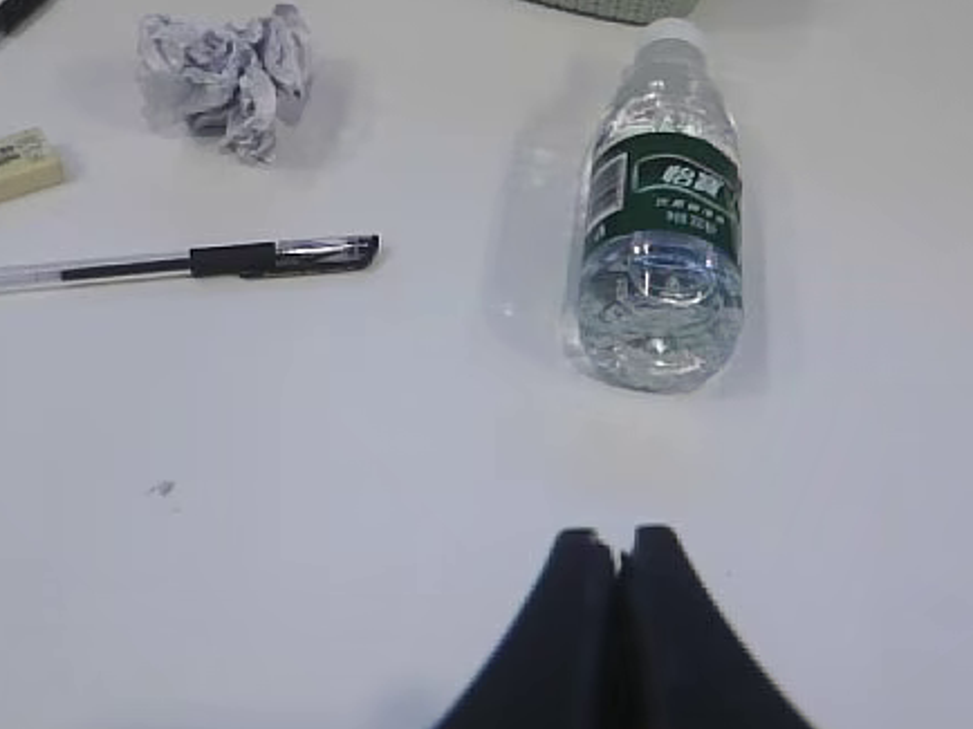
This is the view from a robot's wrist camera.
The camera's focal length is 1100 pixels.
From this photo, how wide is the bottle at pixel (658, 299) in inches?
2.2
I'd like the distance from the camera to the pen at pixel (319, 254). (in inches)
16.6
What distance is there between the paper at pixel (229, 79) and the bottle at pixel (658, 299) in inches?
7.6
